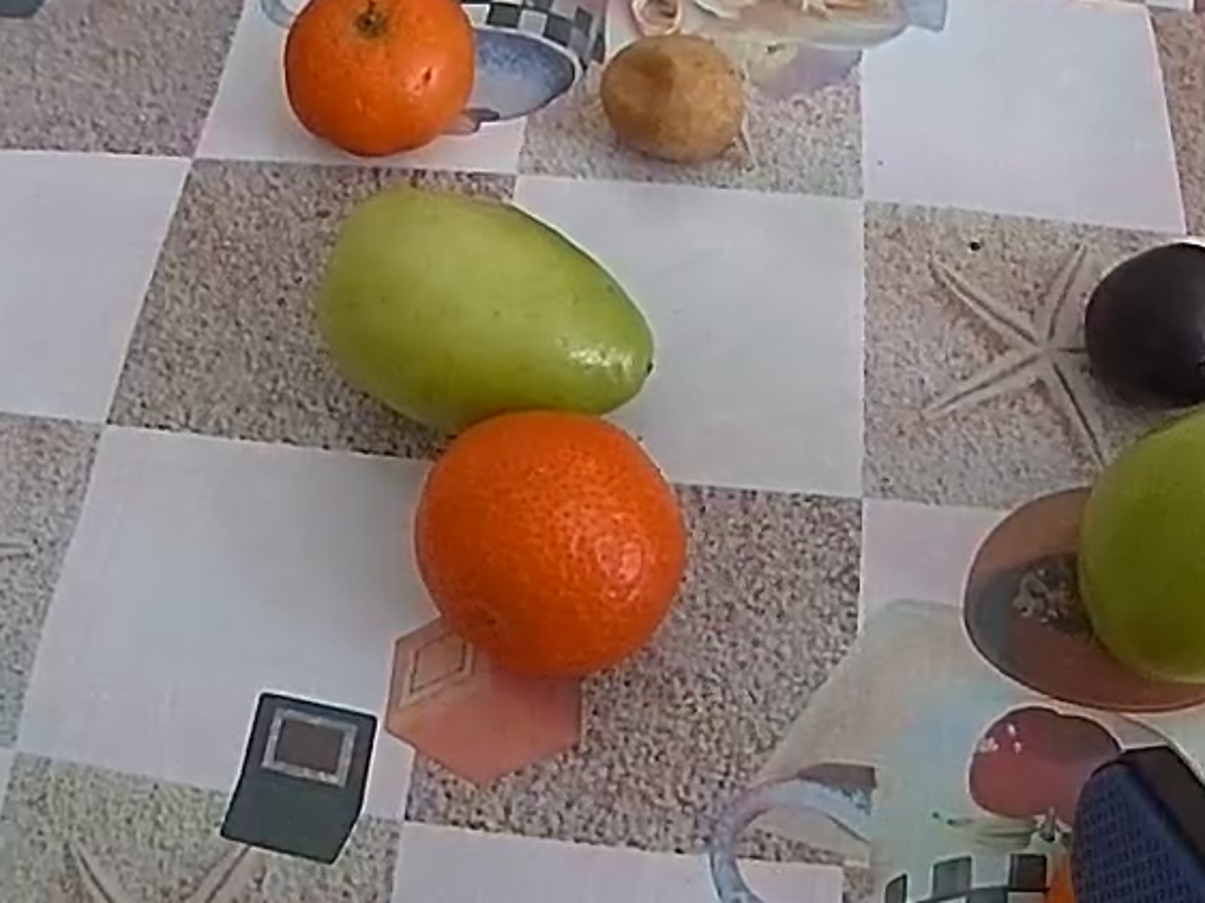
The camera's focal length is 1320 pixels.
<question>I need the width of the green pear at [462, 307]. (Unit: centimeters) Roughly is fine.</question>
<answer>I'd put it at 4cm.</answer>
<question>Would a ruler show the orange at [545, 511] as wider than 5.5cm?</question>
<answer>No</answer>
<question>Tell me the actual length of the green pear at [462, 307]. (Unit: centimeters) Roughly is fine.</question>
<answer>My estimate is 5cm.</answer>
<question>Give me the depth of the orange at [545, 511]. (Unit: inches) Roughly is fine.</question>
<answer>Close to 7in.</answer>
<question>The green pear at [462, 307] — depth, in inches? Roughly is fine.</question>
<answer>It's about 8in away.</answer>
